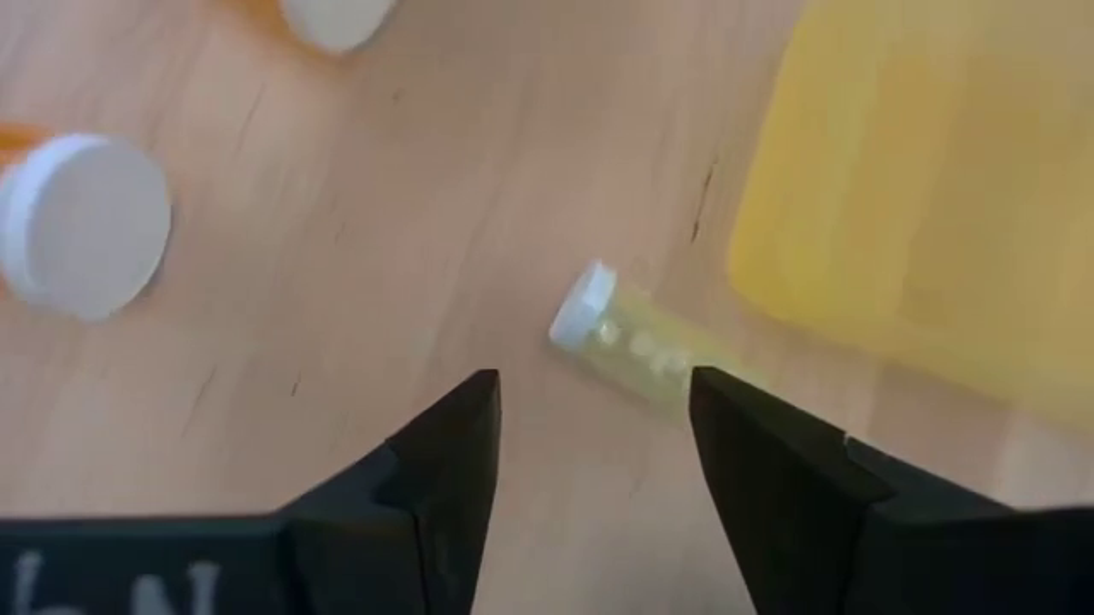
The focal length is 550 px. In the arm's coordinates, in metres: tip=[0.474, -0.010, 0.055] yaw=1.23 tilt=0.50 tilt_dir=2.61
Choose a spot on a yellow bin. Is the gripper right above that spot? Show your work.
Yellow bin: pixel (913, 241)
Going straight down, the gripper lands at: (559, 394)
Gap right in the picture ≈ 0.122 m
Gap up in the picture ≈ 0.052 m
Picture right, in the arm's axes = (cos(yaw), sin(yaw)) = (cos(1.23), sin(1.23)) = (0.334, 0.942)
Picture up, in the arm's axes = (-sin(yaw), cos(yaw)) = (-0.942, 0.334)
Move = gap right * picture right + gap up * picture up = 0.122 * (0.334, 0.942) + 0.052 * (-0.942, 0.334) = (-0.008, 0.132) m
New position = tip + move = (0.474, -0.010) + (-0.008, 0.132) = (0.466, 0.122) m
Distance to move = sqrt((-0.008)^2 + 0.132^2) = 0.132 m
Lined up (within 0.02 m)? 0.132 >= 0.02, so no
